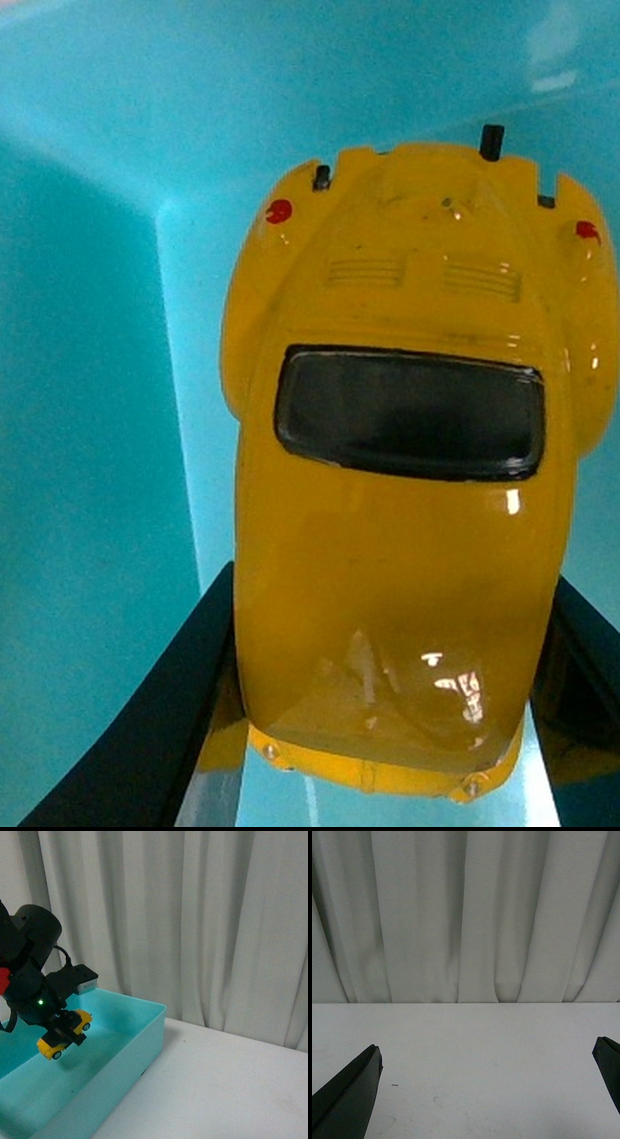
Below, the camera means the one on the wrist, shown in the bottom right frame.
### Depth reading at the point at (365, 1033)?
Roughly 50.4 cm

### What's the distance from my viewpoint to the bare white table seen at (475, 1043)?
Roughly 48.7 cm

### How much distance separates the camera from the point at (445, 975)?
Roughly 54.3 cm

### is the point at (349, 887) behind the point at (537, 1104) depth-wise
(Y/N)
Y

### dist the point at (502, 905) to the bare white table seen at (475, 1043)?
Roughly 25.2 cm

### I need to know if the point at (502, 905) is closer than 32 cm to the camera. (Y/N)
N

